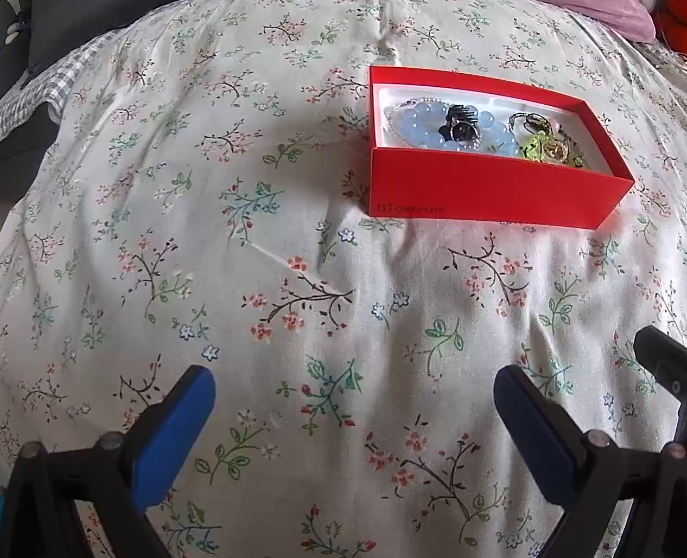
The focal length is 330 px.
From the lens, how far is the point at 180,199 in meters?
0.221

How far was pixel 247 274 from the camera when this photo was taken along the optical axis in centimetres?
18.8

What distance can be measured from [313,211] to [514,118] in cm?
15.8

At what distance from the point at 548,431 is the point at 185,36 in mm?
538

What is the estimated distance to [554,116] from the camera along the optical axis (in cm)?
20.1

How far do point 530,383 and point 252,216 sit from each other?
7.09 inches

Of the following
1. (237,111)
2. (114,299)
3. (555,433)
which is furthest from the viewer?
(237,111)

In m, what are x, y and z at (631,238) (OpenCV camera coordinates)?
(0.224, -0.031, 0.186)

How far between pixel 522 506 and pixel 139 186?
34.8 centimetres

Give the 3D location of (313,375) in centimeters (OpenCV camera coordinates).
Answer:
(-1.5, 4.9, 16.4)

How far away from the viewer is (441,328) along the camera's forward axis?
0.173 metres

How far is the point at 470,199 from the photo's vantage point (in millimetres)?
184

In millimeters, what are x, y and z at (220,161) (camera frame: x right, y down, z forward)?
(-94, -88, 230)

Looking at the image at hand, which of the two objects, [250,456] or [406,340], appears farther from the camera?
[406,340]

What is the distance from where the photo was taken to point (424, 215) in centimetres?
20.0

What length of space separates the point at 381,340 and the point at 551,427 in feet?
0.355

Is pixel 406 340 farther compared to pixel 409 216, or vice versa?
pixel 409 216

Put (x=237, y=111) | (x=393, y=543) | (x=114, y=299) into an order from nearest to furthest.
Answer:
(x=393, y=543) → (x=114, y=299) → (x=237, y=111)

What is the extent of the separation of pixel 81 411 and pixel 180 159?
20.7 centimetres

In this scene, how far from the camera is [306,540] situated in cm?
12.3

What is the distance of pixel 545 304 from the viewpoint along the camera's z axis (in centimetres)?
17.5

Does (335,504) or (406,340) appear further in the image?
(406,340)

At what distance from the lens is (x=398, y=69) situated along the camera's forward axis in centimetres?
19.7
